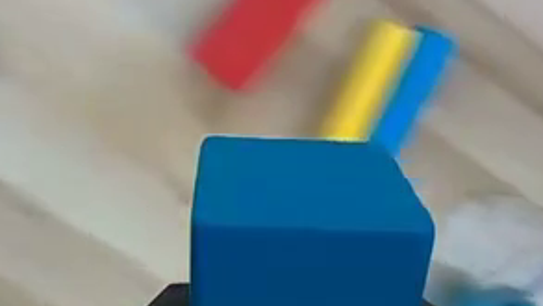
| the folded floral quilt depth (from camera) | Not in the image |
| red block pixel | x=260, y=17 |
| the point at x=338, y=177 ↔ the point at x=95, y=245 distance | 9.1 in |
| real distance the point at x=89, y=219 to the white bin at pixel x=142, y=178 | White bin not found |
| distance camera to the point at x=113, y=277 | 11.6 in |
